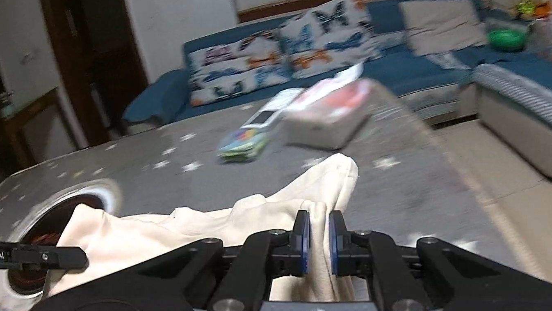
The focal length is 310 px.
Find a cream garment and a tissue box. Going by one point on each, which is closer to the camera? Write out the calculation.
Cream garment: at (113, 244), depth ≈ 17.5 cm
Tissue box: at (328, 122), depth ≈ 38.6 cm
Compare the depths: 17.5 < 38.6
Answer: cream garment
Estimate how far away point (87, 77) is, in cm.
220.7
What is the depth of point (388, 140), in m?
0.399
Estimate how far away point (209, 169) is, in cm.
41.9
